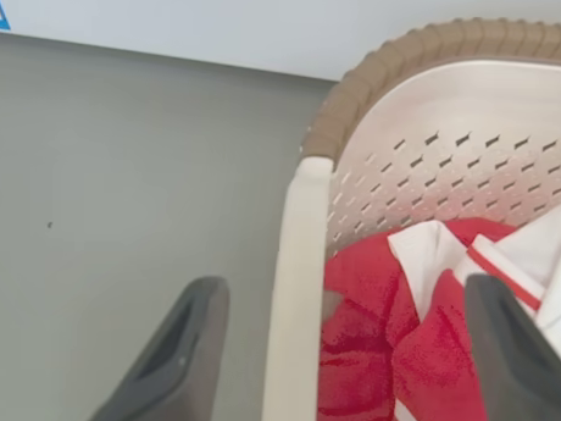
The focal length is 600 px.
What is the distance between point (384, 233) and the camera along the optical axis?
0.26 metres

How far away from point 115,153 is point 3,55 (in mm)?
78

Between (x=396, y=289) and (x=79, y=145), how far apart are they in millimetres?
174

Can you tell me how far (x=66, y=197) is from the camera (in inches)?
12.04

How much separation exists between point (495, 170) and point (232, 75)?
159 mm

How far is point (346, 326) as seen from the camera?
0.26 metres

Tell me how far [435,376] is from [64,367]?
166mm

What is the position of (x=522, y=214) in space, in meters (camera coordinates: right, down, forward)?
(0.113, 0.001, 0.269)

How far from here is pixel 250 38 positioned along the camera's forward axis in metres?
0.29

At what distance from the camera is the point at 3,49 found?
12.98 inches

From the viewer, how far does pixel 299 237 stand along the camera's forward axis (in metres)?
0.15

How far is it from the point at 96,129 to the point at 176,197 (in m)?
0.05

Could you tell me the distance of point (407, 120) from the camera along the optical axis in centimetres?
21.0

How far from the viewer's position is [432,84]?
7.76 inches

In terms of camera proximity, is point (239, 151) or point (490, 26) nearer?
point (490, 26)

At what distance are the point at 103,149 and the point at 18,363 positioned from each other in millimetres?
109

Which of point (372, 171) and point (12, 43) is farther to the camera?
point (12, 43)

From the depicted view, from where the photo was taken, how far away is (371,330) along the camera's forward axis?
258 millimetres

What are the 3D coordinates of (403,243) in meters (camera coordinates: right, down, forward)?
(0.052, 0.014, 0.252)

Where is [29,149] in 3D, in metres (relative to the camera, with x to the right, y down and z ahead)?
(-0.122, -0.029, 0.312)
